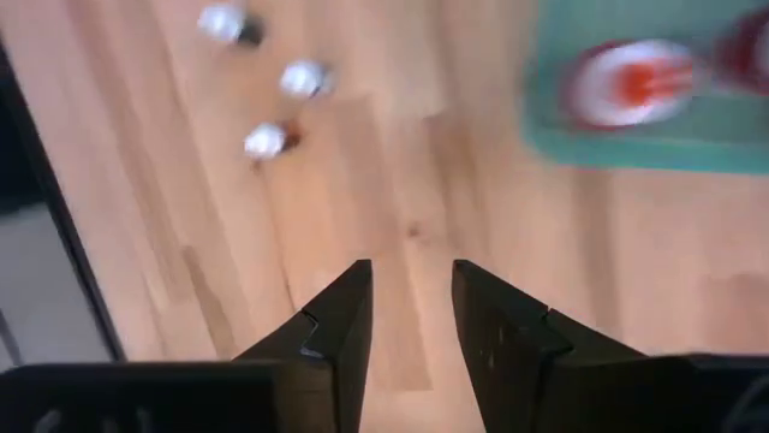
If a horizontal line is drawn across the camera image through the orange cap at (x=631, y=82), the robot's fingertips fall below it.
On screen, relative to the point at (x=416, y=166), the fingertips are lower.
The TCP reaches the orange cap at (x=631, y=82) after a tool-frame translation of 7.0 cm right, 5.2 cm up and 3.8 cm forward.
